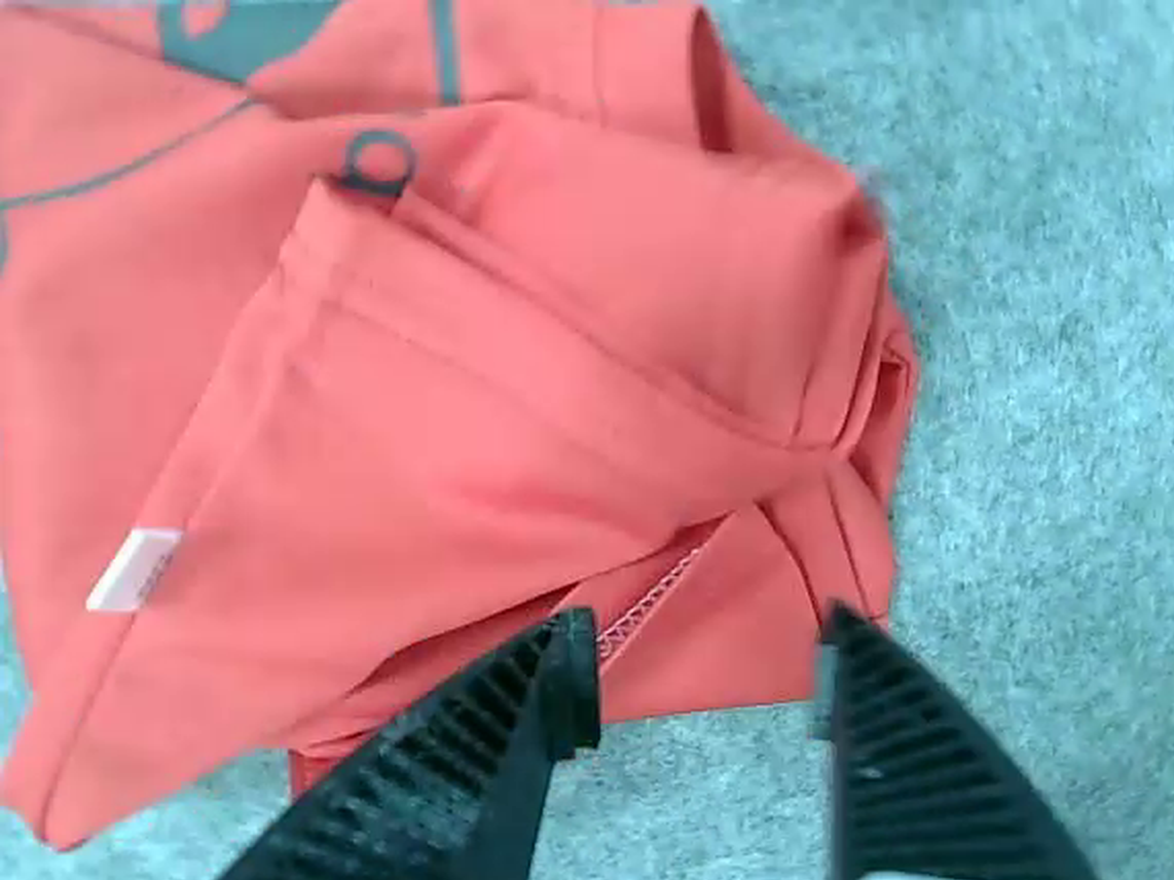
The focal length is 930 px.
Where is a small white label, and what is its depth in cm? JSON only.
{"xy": [132, 570], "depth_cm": 18.8}
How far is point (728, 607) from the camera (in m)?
0.195
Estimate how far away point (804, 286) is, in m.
0.184
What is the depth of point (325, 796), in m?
0.092
